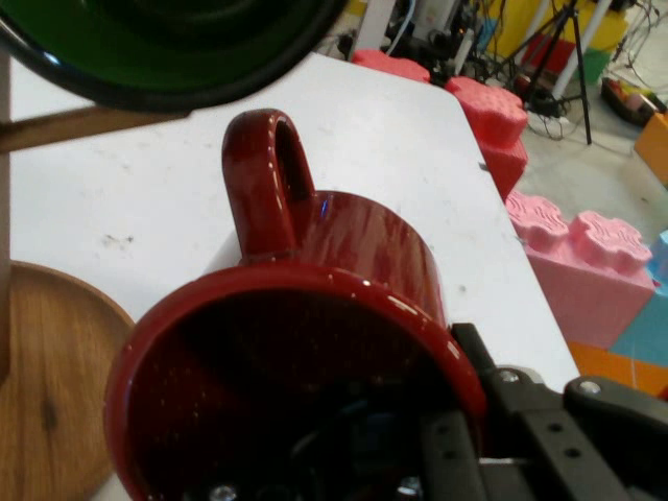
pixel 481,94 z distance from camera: 99 centimeters
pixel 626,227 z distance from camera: 113 centimeters
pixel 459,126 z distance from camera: 71 centimeters
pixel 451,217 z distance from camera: 54 centimeters
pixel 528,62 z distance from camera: 292 centimeters
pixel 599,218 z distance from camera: 113 centimeters
